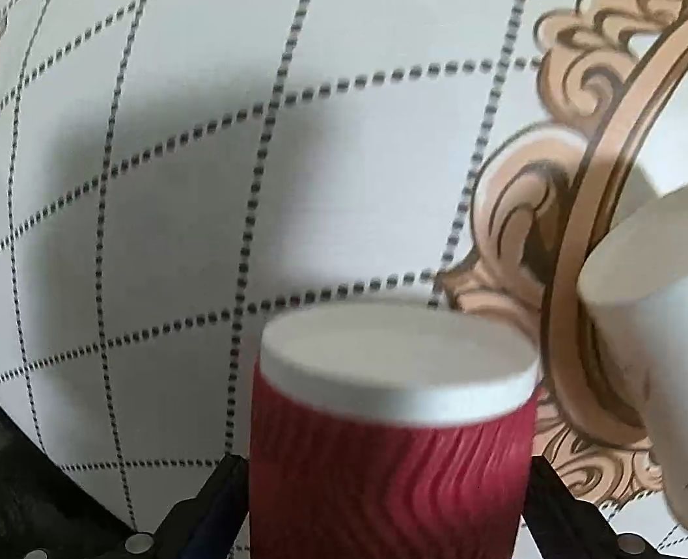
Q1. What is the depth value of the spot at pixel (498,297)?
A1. 13.2 cm

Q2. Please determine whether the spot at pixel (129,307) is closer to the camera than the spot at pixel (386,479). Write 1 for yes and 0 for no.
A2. 0

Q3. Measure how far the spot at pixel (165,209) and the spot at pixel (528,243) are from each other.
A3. 13.0 cm

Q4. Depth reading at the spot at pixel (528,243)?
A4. 12.7 cm

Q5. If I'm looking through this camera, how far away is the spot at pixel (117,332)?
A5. 15.8 cm

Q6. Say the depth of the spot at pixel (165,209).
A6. 14.0 cm

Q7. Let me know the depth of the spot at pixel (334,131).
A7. 12.6 cm

